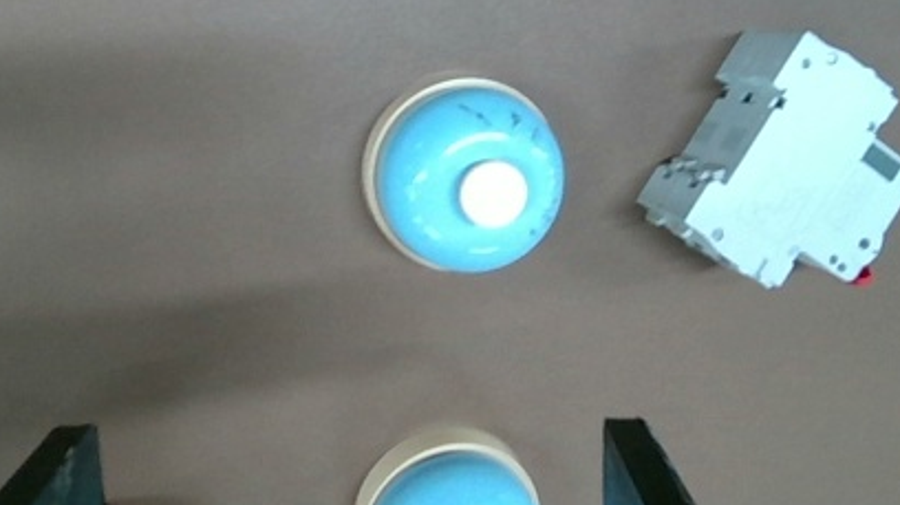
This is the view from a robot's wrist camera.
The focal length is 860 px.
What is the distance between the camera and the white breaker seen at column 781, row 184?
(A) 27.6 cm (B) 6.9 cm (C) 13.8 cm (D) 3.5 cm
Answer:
A
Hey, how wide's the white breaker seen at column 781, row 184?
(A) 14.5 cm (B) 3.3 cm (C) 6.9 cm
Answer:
C
